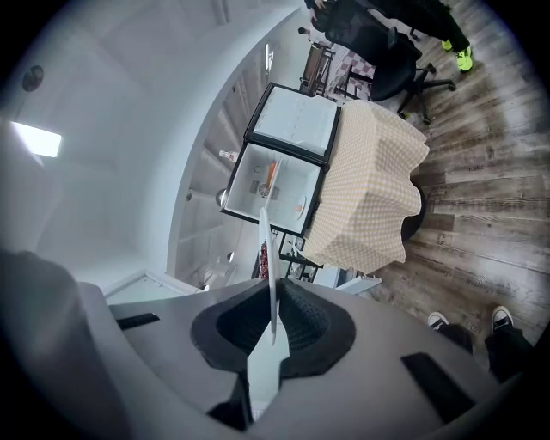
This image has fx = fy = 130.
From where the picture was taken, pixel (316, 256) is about 61.4 centimeters away.
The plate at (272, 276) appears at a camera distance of 9.8 centimeters.
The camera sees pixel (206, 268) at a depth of 361.9 centimeters.
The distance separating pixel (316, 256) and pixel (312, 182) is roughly 40.3 centimeters.
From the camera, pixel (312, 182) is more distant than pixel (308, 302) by 63.9 centimeters.
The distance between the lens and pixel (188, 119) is 131.2 centimeters.
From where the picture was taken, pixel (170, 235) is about 144.9 centimeters away.
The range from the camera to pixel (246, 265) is 353.1 centimeters.
